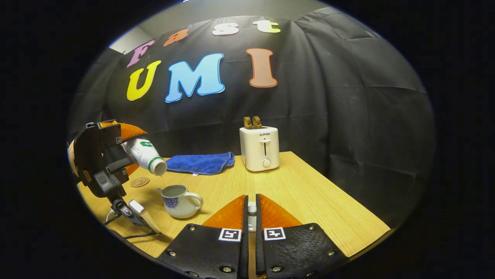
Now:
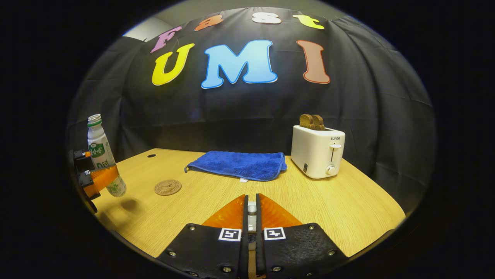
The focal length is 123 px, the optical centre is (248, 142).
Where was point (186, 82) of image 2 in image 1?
[154, 96]
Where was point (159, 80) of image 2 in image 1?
[132, 95]
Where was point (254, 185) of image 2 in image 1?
[202, 178]
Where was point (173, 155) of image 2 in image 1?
hidden
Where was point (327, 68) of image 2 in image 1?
[275, 71]
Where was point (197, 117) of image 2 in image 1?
[163, 127]
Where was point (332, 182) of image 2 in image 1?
[271, 174]
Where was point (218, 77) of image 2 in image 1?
[178, 91]
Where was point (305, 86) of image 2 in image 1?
[252, 91]
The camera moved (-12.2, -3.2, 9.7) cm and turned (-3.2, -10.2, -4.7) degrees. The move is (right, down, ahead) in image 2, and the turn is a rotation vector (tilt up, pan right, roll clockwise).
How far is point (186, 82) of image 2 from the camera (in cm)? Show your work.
Match in image 1: (154, 96)
Lens distortion: too large to triangulate
Depth by eye ~ 53.7 cm
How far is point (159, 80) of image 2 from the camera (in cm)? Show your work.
Match in image 1: (132, 95)
Lens distortion: too large to triangulate
Depth by eye ~ 51.0 cm
